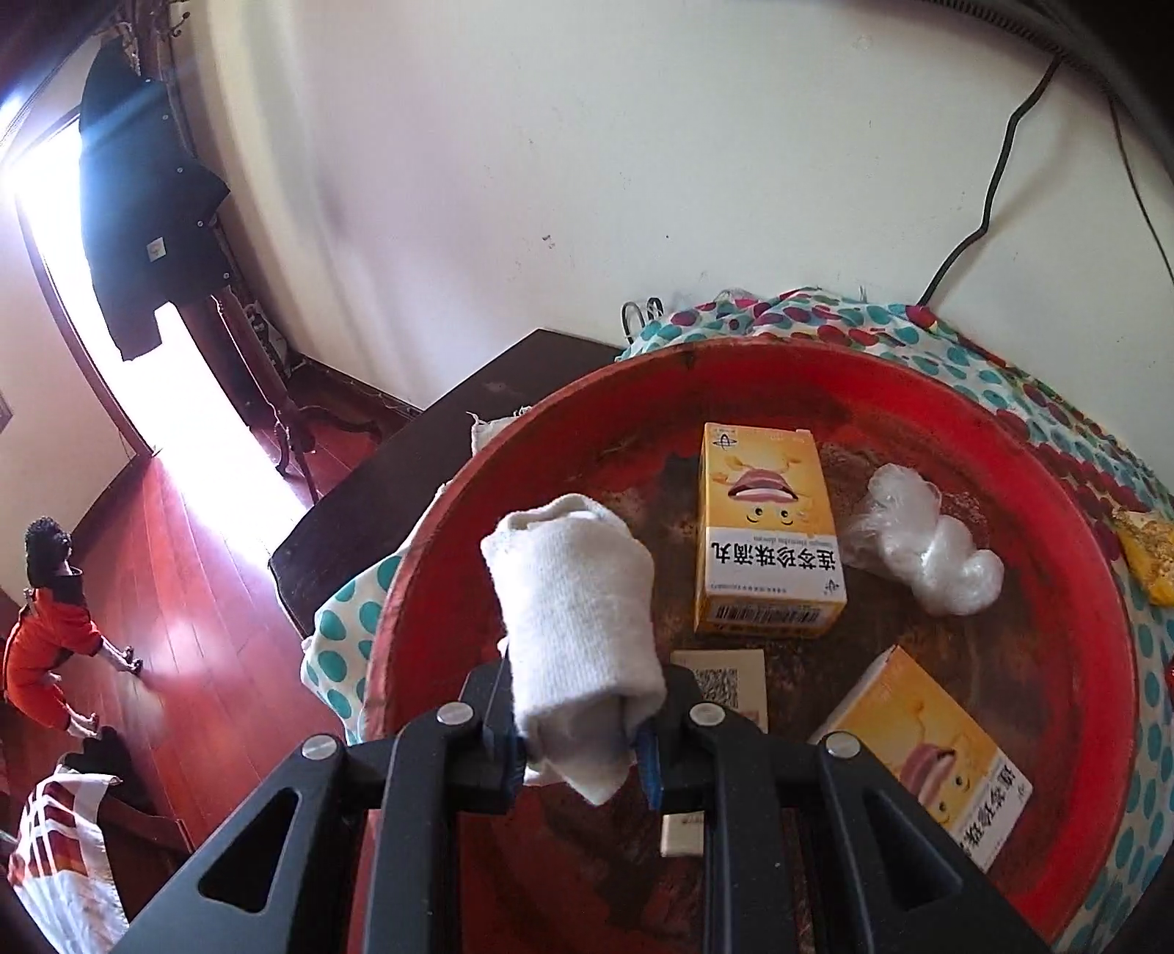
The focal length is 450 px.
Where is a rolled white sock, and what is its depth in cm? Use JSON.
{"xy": [580, 610], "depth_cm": 8.6}
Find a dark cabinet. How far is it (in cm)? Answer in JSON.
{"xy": [441, 456], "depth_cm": 46.9}
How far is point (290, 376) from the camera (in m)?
1.654
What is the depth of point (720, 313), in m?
0.396
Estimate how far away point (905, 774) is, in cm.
8.7
